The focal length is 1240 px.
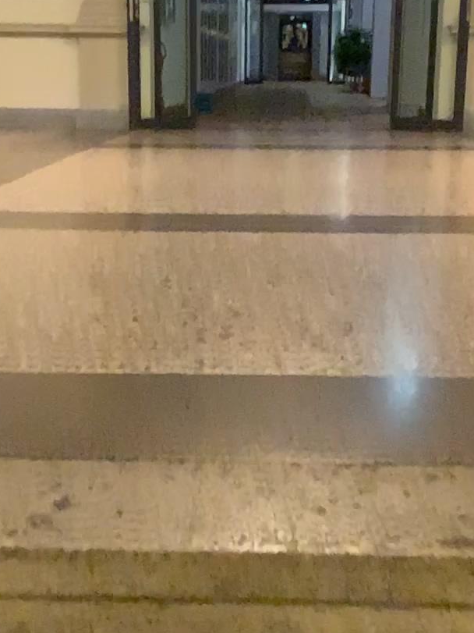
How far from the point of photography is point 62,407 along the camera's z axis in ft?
7.08

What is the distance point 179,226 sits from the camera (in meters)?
4.09

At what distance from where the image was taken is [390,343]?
2604 millimetres

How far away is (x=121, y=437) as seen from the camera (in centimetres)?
201

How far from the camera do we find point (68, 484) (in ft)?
5.92

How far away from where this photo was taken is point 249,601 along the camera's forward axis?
1.55 metres

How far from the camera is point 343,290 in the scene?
3.13 m
